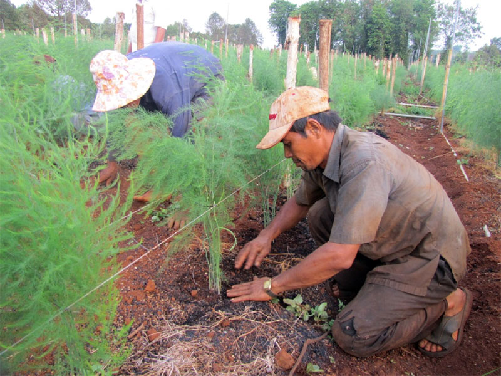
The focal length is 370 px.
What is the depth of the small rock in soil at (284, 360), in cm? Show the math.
Endpoints: (276, 353), (292, 367)
True size ≈ 10.4 cm
Size in the image = sqrt((292 - 276)^2 + (367 - 353)^2) = 21 px
Depth = focal length * true size / size in the image = 370 * 10.4 / 21 = 183.2 cm
